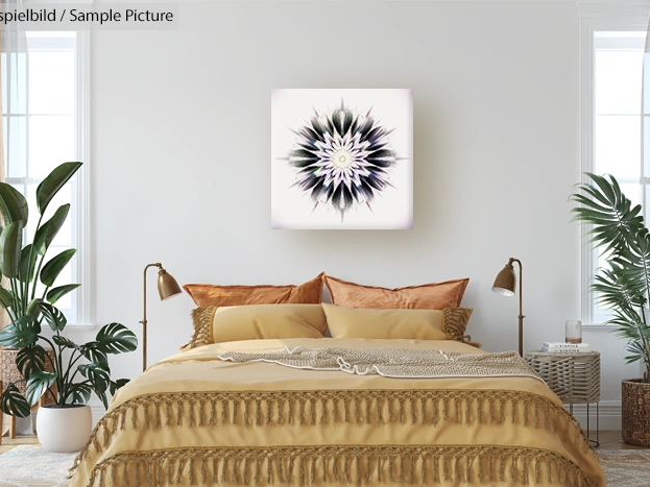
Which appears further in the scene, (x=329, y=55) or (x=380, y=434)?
(x=329, y=55)

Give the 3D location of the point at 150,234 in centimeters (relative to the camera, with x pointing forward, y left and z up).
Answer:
(524, 122, 7)

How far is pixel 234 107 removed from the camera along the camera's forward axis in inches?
207

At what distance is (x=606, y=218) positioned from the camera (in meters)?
4.83

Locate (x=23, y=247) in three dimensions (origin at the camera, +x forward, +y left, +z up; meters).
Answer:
(4.77, 1.92, -0.03)

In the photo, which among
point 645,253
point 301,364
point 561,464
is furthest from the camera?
point 645,253

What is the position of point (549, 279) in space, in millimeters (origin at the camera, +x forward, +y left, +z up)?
(5234, -1573, -256)

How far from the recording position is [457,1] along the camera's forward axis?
5.25 metres

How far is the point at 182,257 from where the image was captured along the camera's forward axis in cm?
523

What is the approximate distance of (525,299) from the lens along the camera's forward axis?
523cm

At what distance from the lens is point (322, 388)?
308cm

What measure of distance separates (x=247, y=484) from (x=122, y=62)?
3412mm

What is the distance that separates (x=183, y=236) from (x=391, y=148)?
157 centimetres

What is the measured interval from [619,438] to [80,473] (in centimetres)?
355

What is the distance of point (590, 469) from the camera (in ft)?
9.96

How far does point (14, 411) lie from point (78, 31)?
2609mm

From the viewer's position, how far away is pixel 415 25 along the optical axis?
525 cm

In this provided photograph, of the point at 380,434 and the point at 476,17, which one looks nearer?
the point at 380,434

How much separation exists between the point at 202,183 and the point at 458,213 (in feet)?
5.91

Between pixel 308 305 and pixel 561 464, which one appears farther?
pixel 308 305

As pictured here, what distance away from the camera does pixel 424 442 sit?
2.96 meters

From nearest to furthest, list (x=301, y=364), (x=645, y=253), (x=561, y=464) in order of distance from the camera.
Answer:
1. (x=561, y=464)
2. (x=301, y=364)
3. (x=645, y=253)

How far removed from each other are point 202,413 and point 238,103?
2.79 meters
